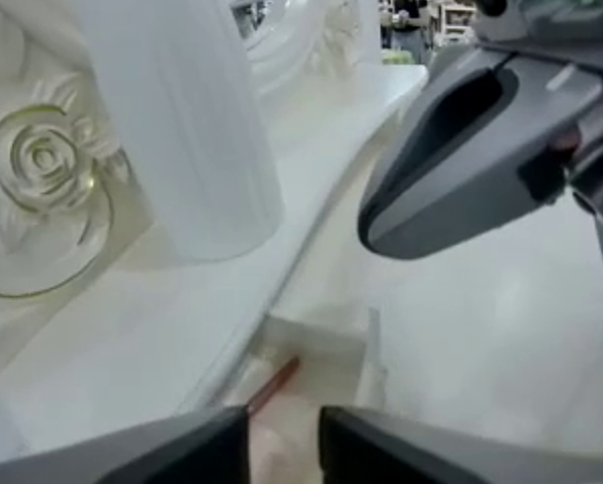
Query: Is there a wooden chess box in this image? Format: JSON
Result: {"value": false}
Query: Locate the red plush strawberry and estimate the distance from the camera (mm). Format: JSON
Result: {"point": null, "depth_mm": null}
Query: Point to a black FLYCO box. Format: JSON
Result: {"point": null}
